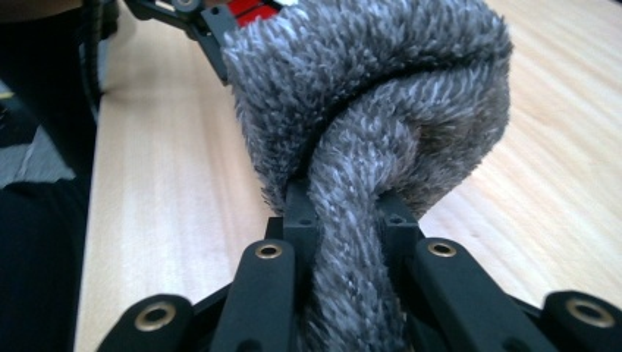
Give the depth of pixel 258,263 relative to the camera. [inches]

Roughly 2.5 inches.

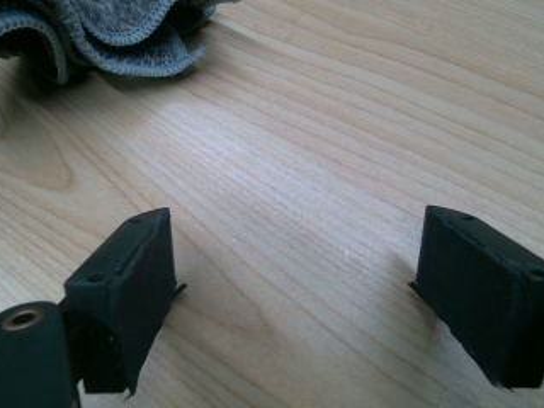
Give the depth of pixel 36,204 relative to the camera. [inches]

Roughly 4.9 inches.

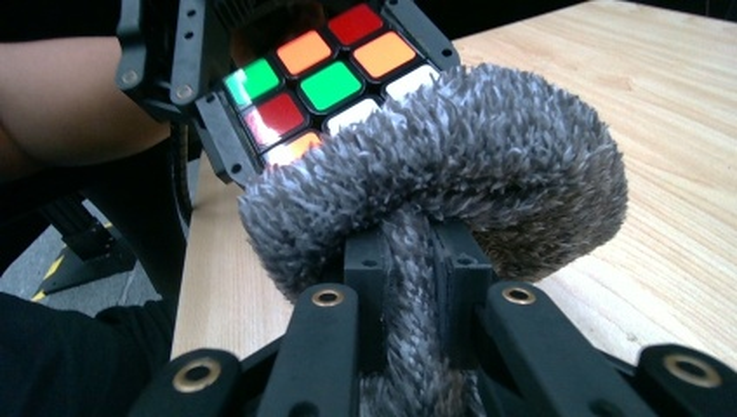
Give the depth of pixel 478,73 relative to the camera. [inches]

Roughly 3.3 inches.

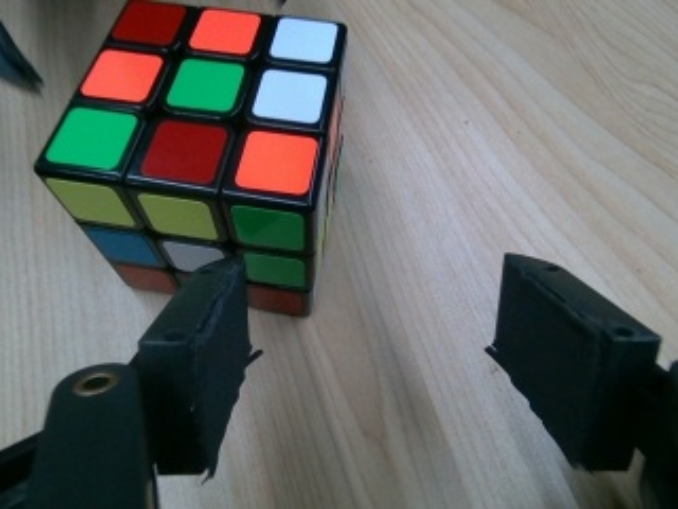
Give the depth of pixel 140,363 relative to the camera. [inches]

Roughly 2.5 inches.

